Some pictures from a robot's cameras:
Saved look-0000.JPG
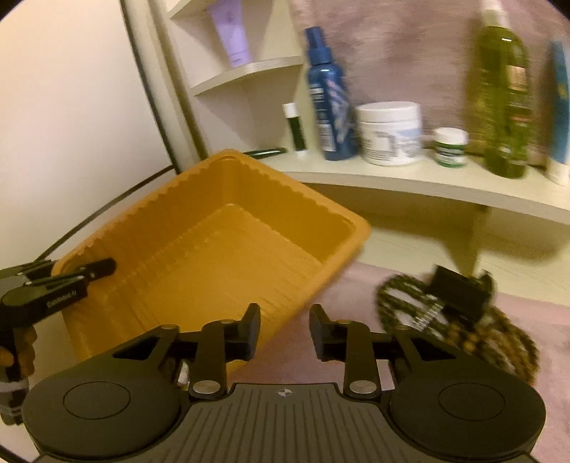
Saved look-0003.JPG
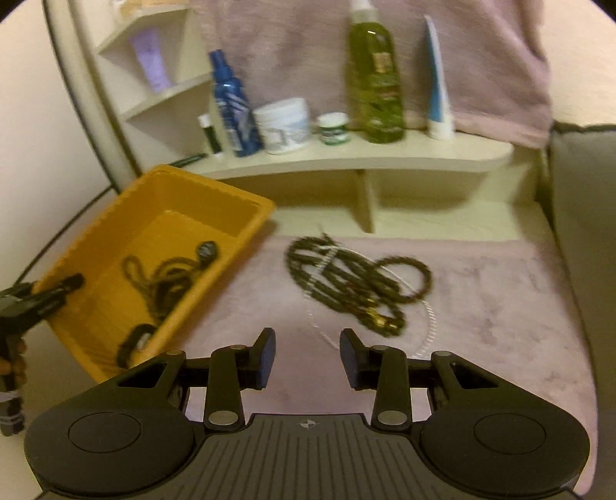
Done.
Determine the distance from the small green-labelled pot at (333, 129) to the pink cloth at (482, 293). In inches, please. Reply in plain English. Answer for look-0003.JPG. Approximately 9.3 in.
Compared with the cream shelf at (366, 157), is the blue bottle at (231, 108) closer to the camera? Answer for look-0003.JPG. no
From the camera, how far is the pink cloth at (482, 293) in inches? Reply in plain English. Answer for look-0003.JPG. I'd estimate 9.2 in.
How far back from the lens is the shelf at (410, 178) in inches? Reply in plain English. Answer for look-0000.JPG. 8.3 in or so.
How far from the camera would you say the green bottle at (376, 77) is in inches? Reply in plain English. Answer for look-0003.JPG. Roughly 9.5 in.
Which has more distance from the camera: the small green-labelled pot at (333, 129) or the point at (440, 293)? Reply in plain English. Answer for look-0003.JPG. It's the small green-labelled pot at (333, 129).
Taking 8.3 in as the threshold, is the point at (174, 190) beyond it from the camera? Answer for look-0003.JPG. yes
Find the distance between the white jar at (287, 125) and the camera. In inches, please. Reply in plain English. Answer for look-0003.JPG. The camera is 12.1 in from the white jar at (287, 125).
